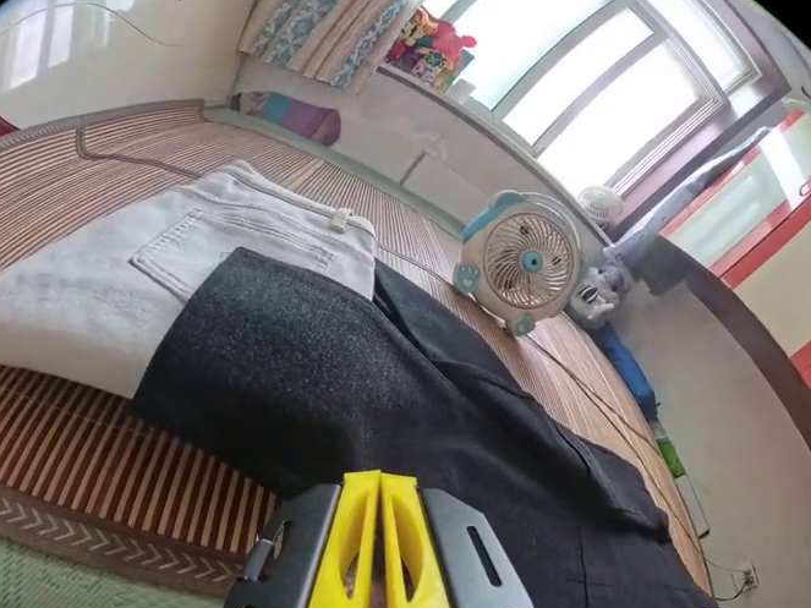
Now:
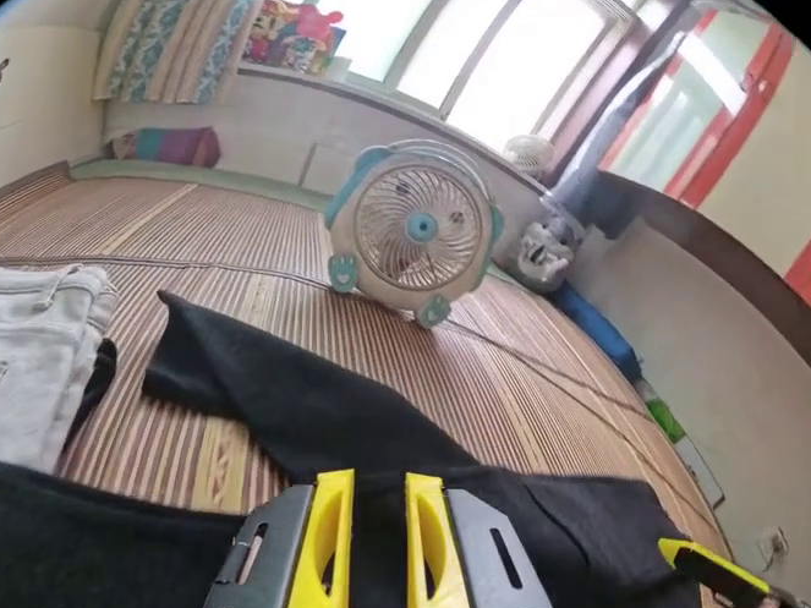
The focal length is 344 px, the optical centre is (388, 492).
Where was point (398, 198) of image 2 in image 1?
[520, 235]
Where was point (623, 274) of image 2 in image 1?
[658, 327]
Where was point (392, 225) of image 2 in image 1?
[507, 254]
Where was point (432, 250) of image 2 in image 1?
[533, 280]
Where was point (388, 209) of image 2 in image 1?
[511, 242]
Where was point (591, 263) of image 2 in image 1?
[633, 312]
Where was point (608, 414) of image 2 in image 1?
[629, 437]
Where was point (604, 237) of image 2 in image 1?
[649, 292]
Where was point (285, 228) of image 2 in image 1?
[406, 223]
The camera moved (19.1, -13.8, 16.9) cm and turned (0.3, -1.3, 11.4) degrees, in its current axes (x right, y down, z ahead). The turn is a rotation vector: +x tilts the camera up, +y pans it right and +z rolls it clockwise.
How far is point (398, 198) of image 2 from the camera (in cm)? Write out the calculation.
Same point in image 1: (520, 235)
Lens distortion: too large to triangulate
Depth by eye ≈ 50.2 cm
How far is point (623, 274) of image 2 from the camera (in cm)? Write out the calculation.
Same point in image 1: (658, 327)
Lens distortion: too large to triangulate
Depth by eye ≈ 135.2 cm
